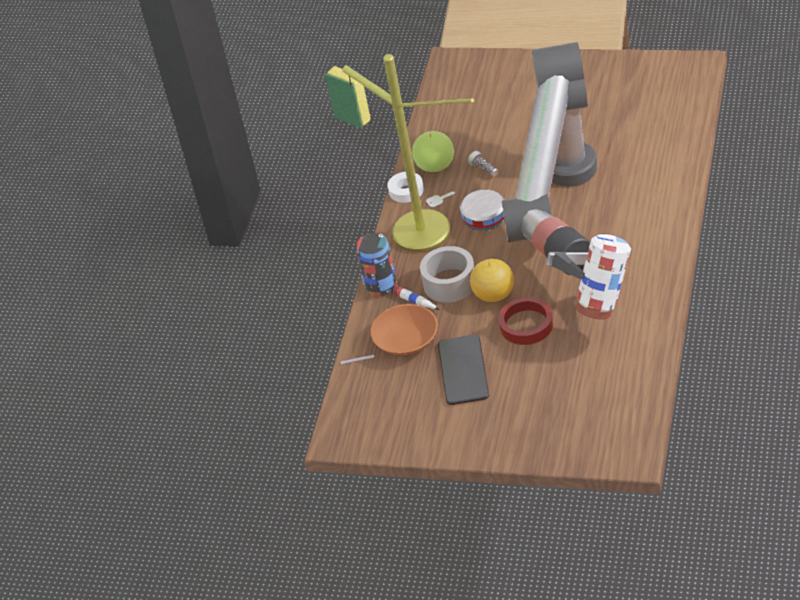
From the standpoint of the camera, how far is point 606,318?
3.567m

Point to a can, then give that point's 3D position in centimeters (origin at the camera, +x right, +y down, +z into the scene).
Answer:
(482, 210), at (15.4, -16.7, 385.6)

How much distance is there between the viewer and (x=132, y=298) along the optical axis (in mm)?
5202

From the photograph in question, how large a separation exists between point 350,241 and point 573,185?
1.398 meters

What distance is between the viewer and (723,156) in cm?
525.4

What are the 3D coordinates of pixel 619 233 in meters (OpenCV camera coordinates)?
(0.405, -0.123, 3.808)

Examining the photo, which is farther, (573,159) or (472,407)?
(573,159)

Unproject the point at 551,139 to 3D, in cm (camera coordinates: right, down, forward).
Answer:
(27.5, -29.2, 375.4)

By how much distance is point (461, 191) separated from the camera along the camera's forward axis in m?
3.955

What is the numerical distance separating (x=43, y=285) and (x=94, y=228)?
0.747 ft

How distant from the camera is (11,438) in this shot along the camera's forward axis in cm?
491.5

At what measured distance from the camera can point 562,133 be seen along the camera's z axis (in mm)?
3852

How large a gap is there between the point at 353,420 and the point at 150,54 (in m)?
2.599

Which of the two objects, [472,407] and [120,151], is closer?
[472,407]

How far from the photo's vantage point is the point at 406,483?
4634 millimetres

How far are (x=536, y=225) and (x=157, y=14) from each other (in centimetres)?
144.6

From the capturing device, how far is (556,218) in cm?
368.9

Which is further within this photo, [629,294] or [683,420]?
[683,420]
